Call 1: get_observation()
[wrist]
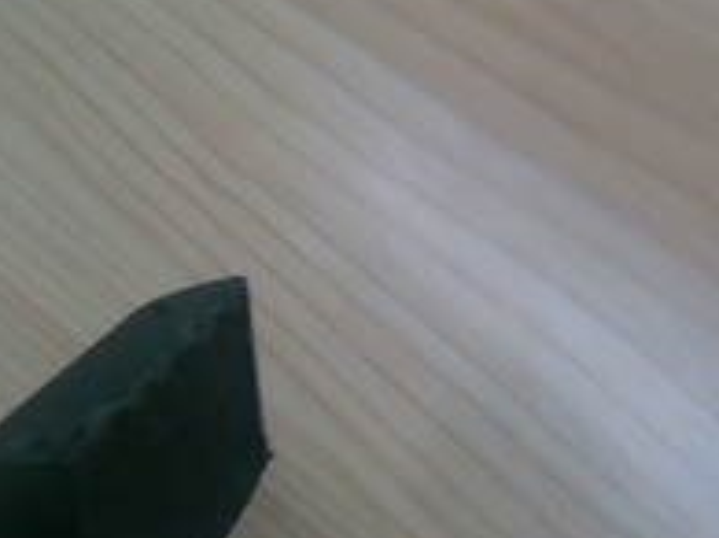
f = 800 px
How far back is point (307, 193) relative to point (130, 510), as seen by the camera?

Just about 79 mm.

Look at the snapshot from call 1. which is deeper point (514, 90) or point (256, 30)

Point (256, 30) is further.

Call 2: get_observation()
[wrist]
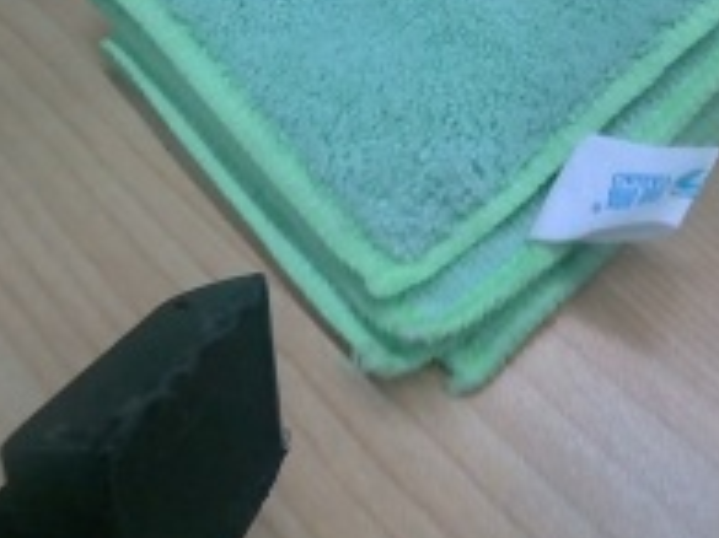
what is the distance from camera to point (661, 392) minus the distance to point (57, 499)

Point (661, 392) sits 70 mm further back.

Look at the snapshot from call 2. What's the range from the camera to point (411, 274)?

The depth is 143 mm.

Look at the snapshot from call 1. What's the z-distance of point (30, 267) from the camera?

Depth: 159 mm.

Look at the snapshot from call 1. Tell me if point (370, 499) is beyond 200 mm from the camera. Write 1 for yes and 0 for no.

0

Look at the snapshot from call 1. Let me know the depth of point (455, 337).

130 mm from the camera.

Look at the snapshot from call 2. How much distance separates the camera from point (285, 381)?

That's 157 mm.

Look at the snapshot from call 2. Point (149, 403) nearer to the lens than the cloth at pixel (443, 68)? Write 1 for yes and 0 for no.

1

